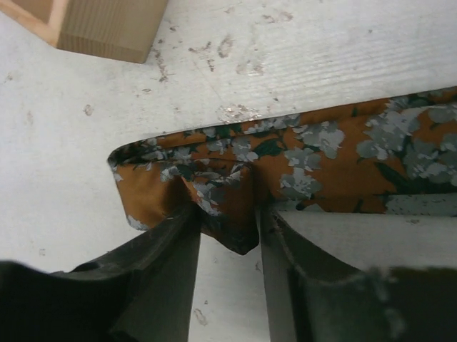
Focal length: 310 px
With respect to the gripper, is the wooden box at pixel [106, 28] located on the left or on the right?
Left

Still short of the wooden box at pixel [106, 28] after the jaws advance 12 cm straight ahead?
No

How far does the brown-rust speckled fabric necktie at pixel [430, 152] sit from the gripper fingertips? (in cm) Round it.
9 cm

